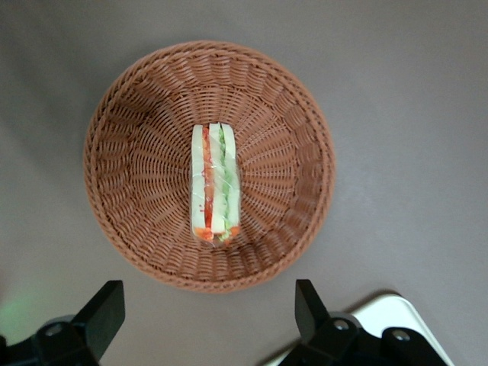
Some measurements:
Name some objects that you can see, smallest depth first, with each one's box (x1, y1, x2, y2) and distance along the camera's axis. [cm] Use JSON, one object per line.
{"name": "wrapped sandwich", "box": [191, 123, 240, 246], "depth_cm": 28.6}
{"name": "brown wicker basket", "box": [84, 41, 335, 293], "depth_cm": 37.9}
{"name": "white plastic object", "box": [263, 294, 454, 366], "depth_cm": 42.4}

